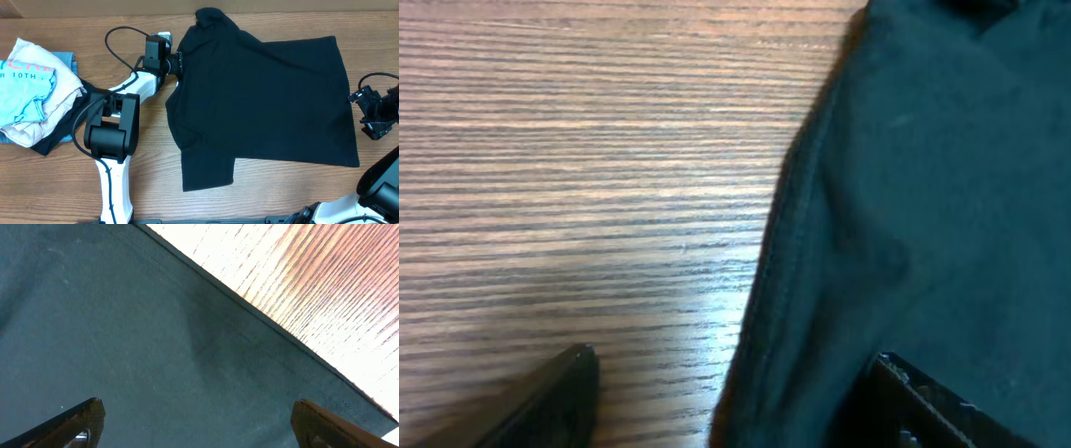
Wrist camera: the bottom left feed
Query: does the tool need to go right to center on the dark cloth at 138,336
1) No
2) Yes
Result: 1
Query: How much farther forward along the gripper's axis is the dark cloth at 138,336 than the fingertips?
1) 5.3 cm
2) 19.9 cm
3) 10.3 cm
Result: 3
